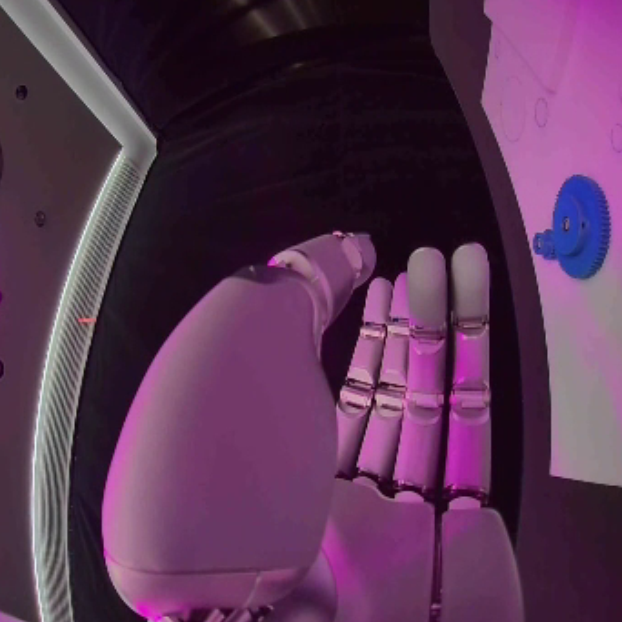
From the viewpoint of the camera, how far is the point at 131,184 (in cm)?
123.6

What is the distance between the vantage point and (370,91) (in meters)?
0.829

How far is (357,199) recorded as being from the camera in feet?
2.364

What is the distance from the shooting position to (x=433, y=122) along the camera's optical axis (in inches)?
27.74

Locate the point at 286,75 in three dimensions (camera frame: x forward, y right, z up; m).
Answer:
(1.038, -0.115, 0.952)

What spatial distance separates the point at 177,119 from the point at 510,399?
6.423 feet

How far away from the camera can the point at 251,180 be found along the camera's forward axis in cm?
89.3

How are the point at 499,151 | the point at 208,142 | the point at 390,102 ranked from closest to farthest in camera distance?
the point at 499,151
the point at 390,102
the point at 208,142

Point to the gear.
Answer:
(573, 228)

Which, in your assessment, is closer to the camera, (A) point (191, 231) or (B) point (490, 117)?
(B) point (490, 117)

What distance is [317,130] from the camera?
0.854 metres

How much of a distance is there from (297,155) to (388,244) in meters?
0.453

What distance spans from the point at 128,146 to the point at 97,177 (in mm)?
281

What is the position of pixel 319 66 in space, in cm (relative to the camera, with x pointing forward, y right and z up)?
(98.1, 4.6, 94.5)

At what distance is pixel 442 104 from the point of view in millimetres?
711

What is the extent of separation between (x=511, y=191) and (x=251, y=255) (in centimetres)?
71.5

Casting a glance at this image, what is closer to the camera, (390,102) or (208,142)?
(390,102)

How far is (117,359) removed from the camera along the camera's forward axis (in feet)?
3.033
